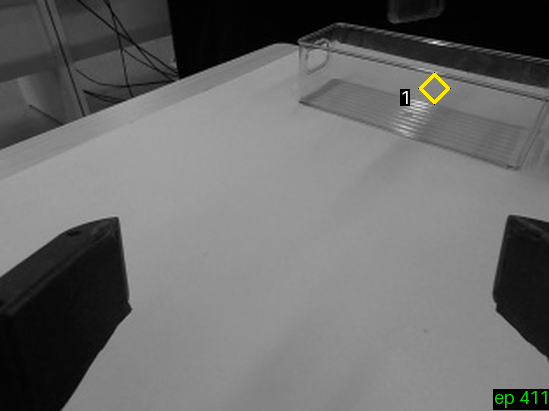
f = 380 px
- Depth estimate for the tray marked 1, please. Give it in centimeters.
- 37.7 centimeters
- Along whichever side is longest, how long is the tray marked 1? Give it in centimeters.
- 25.3 centimeters
